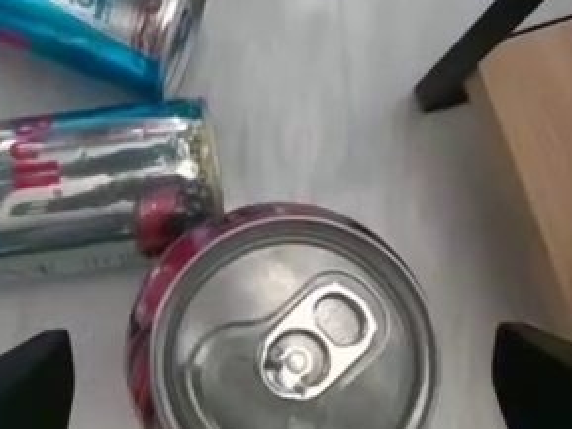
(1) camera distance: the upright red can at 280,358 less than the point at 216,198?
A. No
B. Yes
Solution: B
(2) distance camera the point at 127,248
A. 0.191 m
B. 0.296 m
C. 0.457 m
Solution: A
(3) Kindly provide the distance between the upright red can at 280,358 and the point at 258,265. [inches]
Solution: 0.7 in
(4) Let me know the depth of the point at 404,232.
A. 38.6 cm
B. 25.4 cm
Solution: B
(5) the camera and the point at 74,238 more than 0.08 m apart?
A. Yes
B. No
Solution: A
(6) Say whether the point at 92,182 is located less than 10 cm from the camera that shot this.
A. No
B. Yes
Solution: A
